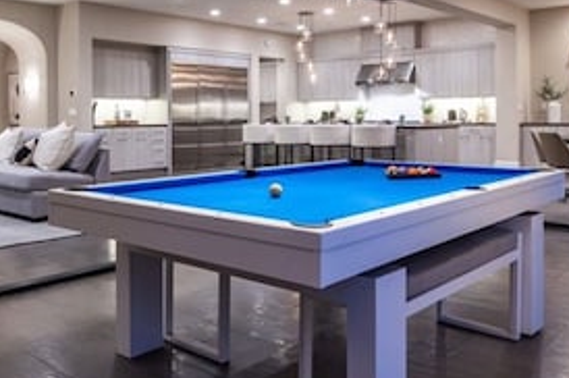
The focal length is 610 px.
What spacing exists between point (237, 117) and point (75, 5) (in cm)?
422

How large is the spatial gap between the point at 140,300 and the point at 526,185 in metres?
1.99

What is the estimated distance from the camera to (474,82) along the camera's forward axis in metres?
10.9

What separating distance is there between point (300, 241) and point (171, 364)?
1358 mm

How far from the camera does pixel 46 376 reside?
2670 millimetres

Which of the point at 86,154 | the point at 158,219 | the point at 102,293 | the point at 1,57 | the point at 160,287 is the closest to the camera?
the point at 158,219

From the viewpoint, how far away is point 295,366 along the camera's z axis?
2.96m

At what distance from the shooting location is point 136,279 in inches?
116

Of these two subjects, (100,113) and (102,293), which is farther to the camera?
(100,113)

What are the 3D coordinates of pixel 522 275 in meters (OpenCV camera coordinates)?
(1.19, 0.42, 3.44)

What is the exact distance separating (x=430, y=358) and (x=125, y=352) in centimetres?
145

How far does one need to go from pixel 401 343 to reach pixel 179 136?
9065mm

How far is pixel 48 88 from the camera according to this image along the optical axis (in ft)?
30.4

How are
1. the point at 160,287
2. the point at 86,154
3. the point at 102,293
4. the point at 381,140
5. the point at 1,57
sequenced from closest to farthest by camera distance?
the point at 160,287 < the point at 102,293 < the point at 86,154 < the point at 381,140 < the point at 1,57

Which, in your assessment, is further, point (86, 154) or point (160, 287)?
point (86, 154)

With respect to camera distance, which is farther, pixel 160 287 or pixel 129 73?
pixel 129 73

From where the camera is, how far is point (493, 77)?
1065 centimetres

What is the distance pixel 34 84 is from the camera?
9450 mm

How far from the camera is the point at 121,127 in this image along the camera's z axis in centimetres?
985

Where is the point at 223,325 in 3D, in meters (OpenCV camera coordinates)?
(-0.31, 0.62, 2.91)

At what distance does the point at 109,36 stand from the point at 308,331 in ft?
26.3

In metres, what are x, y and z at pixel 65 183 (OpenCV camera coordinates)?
(-2.32, -0.06, 6.17)

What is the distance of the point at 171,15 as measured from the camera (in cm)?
1023
